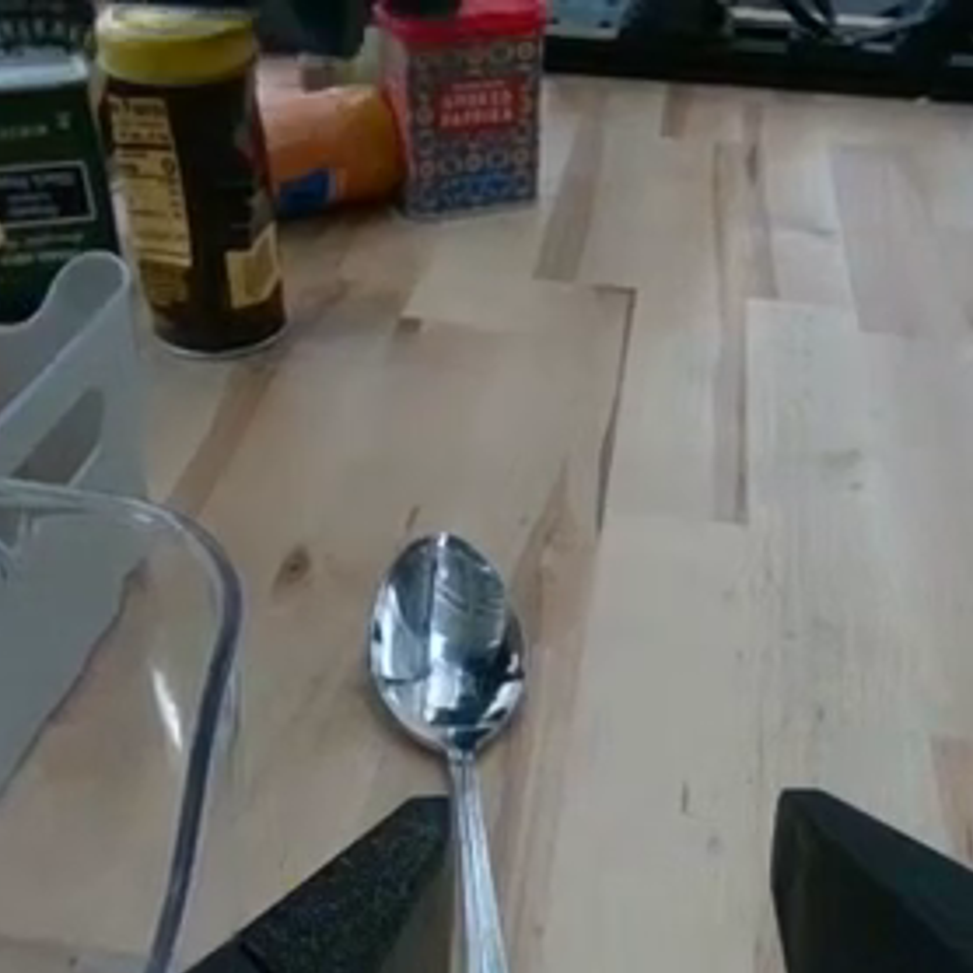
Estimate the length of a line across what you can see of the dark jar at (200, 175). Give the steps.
True span ≈ 5.0 cm
Opposite edges: (114, 185), (267, 168)
Apparent span = √((267 − 114)² + (185 − 168)²) = 154 px
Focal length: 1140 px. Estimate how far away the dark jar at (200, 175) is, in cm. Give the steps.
Distance = focal length × true span / apparent span = 1140 × 5.0 / 154 = 37.0 cm
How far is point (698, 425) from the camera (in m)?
0.38
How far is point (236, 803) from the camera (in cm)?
25.7
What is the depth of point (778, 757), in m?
0.27
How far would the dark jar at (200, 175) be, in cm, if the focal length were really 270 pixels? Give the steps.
Distance = focal length × true span / apparent span = 270 × 5.0 / 154 = 8.8 cm
